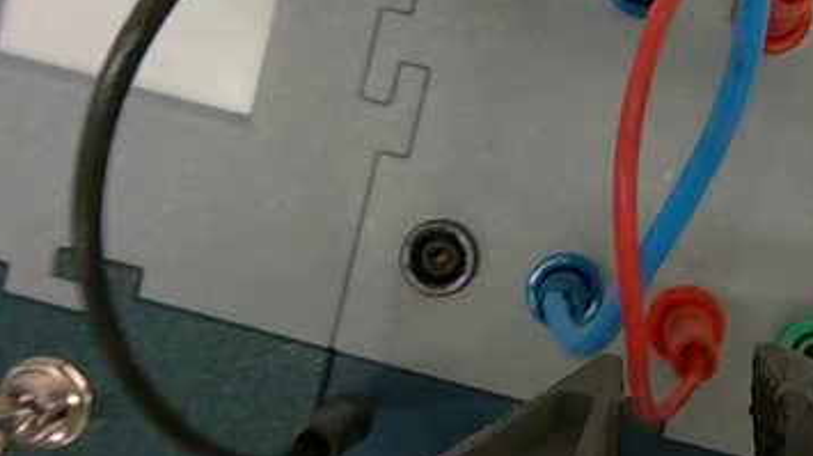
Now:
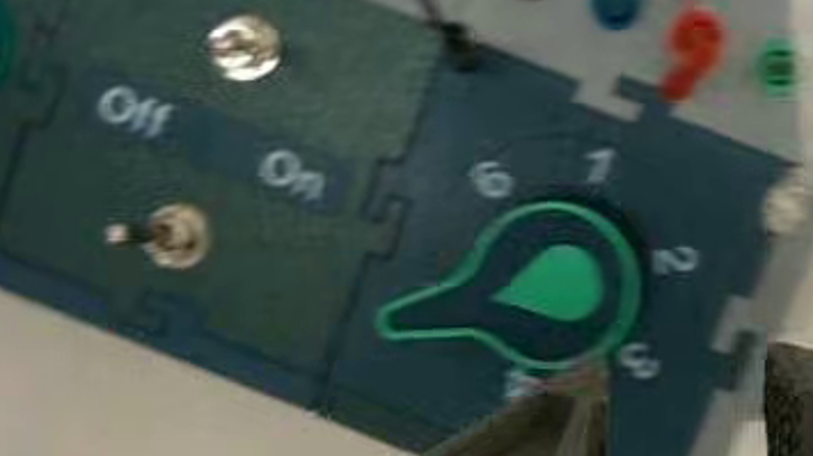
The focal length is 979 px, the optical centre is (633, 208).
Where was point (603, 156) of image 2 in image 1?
out of view
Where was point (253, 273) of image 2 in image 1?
out of view
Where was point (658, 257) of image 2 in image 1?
out of view
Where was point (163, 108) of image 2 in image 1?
out of view
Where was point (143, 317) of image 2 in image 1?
out of view
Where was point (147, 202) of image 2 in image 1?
out of view
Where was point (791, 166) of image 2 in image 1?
out of view
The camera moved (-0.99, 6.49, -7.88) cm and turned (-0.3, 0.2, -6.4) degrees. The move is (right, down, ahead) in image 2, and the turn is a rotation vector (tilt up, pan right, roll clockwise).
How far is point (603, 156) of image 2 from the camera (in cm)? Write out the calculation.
In image 1: out of view, so can't triangulate
Depth by eye ≈ 25.7 cm
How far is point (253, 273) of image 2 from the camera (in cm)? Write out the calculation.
In image 1: out of view, so can't triangulate
Depth by eye ≈ 26.3 cm
